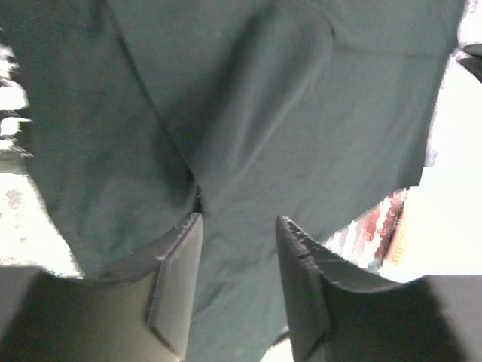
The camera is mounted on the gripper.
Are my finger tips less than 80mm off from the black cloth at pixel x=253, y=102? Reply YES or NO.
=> NO
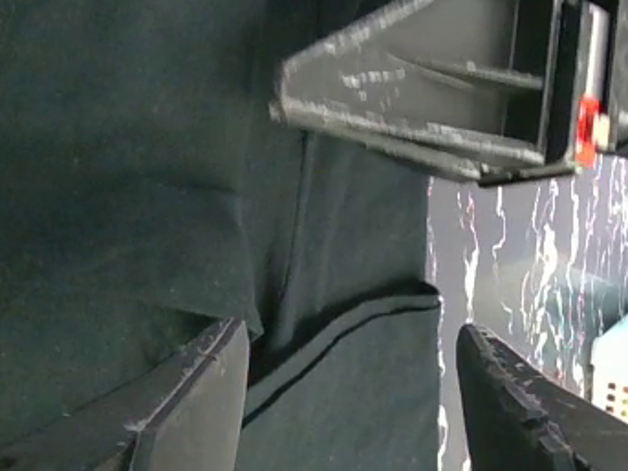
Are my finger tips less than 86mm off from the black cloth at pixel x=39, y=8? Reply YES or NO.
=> NO
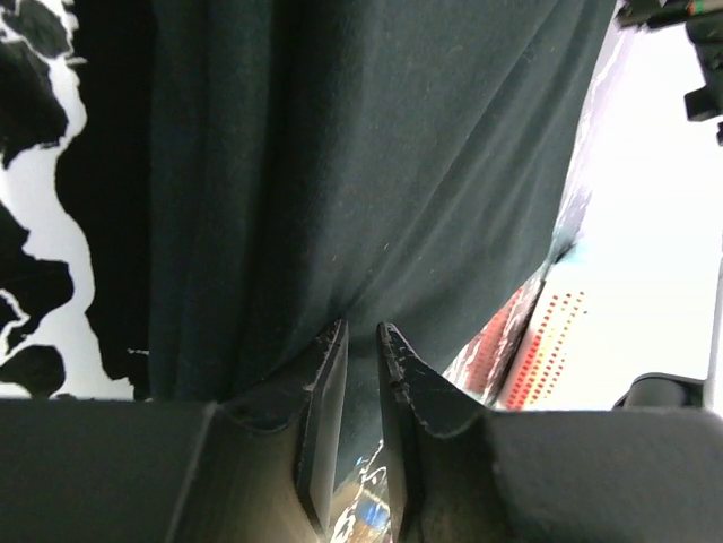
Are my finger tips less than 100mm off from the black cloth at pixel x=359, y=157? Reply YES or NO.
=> YES
